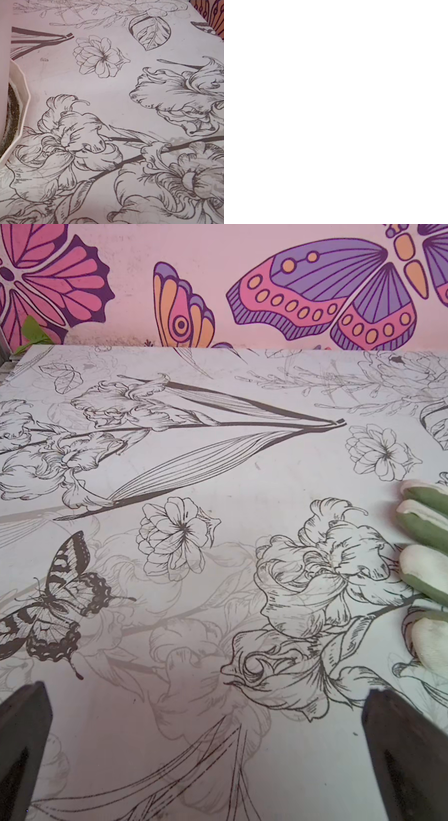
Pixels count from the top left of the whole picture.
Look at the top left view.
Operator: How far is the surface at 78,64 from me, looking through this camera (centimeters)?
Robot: 28.7 centimeters
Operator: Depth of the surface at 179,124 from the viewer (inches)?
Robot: 10.5 inches
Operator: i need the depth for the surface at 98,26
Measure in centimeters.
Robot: 34.0 centimeters
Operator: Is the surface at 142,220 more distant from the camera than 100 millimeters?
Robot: yes
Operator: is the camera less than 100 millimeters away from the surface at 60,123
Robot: no
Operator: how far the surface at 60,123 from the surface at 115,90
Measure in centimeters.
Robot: 7.0 centimeters
